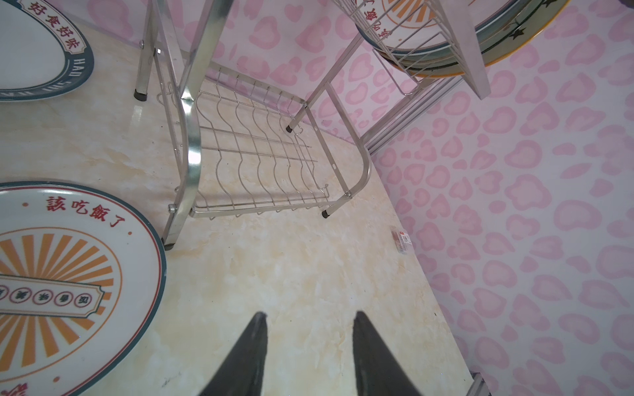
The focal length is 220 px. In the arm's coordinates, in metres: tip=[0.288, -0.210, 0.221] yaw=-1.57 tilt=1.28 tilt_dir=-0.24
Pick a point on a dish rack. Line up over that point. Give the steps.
Dish rack: at (249, 138)
Going straight down, the gripper lands at: (170, 374)
Gap right in the image ≈ 0.010 m
Gap up in the image ≈ 0.370 m
Image right, in the arm's axes = (cos(yaw), sin(yaw)) = (cos(-1.57), sin(-1.57)) = (0.001, -1.000)
Image up, in the arm's axes = (-sin(yaw), cos(yaw)) = (1.000, 0.001)
Move = gap right * image right + gap up * image up = 0.010 * (0.001, -1.000) + 0.370 * (1.000, 0.001) = (0.370, -0.010) m
Goal = tip + move = (0.288, -0.210) + (0.370, -0.010) = (0.658, -0.220) m
Length of the move = sqrt(0.370^2 + (-0.010)^2) = 0.370 m
Already lined up (within 0.02 m)? 0.370 >= 0.02, so no
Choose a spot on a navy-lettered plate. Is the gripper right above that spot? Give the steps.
Navy-lettered plate: at (47, 61)
Going straight down, the gripper lands at: (170, 374)
Gap right in the image ≈ -0.254 m
Gap up in the image ≈ 0.281 m
Image right, in the arm's axes = (cos(yaw), sin(yaw)) = (cos(-1.57), sin(-1.57)) = (0.001, -1.000)
Image up, in the arm's axes = (-sin(yaw), cos(yaw)) = (1.000, 0.001)
Move = gap right * image right + gap up * image up = -0.254 * (0.001, -1.000) + 0.281 * (1.000, 0.001) = (0.281, 0.254) m
Goal = tip + move = (0.288, -0.210) + (0.281, 0.254) = (0.569, 0.044) m
Length of the move = sqrt(0.281^2 + 0.254^2) = 0.379 m
Lined up (within 0.02 m)? 0.379 >= 0.02, so no
